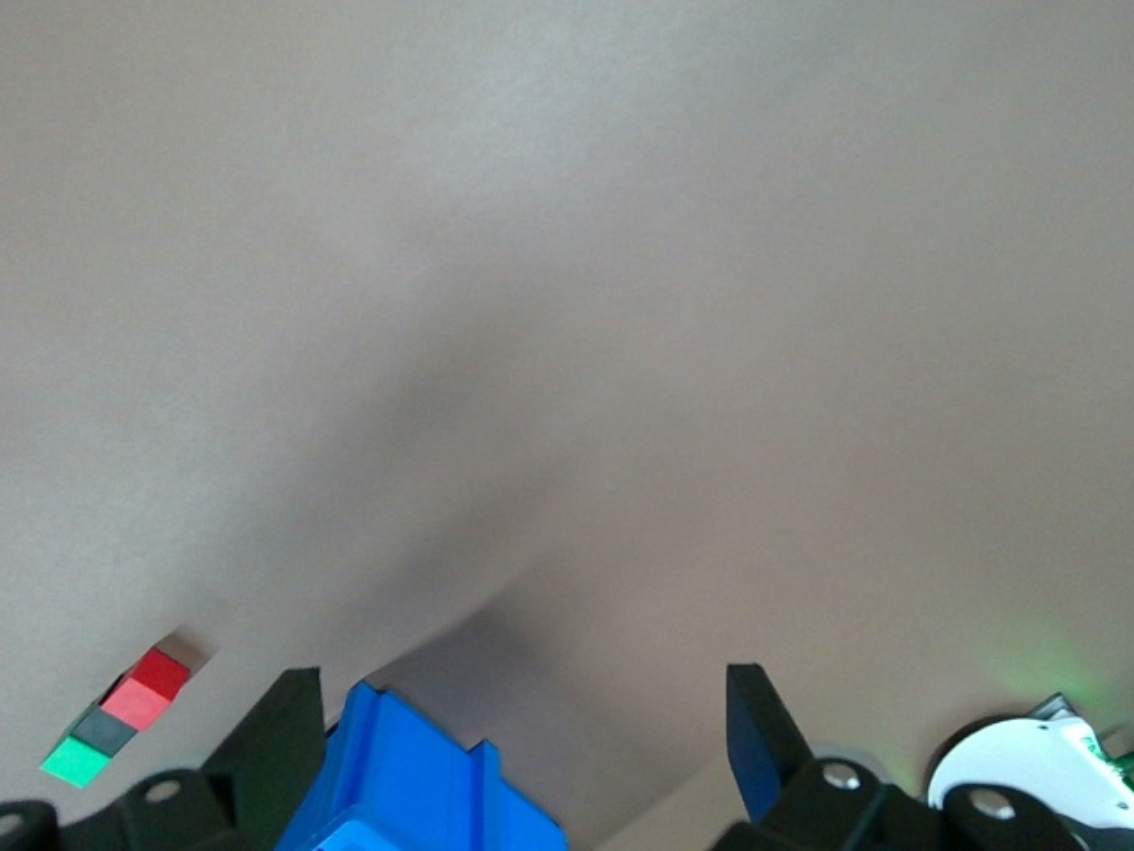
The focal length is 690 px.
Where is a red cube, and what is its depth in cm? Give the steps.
Location: (151, 683)
Endpoints: (126, 672), (168, 708)
Apparent size = sqrt((168 - 126)^2 + (708 - 672)^2) = 55 px
True size: about 3.9 cm
Depth = focal length * true size / apparent size = 690 * 3.9 / 55 = 48.9 cm
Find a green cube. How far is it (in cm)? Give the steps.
Location: (77, 763)
Endpoints: (53, 751), (96, 774)
Apparent size = sqrt((96 - 53)^2 + (774 - 751)^2) = 49 px
True size: about 3.5 cm
Depth = focal length * true size / apparent size = 690 * 3.5 / 49 = 49.3 cm
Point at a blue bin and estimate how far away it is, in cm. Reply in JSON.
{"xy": [396, 788], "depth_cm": 47.0}
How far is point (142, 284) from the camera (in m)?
0.44
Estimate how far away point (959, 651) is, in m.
0.61
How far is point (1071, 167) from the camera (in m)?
0.48
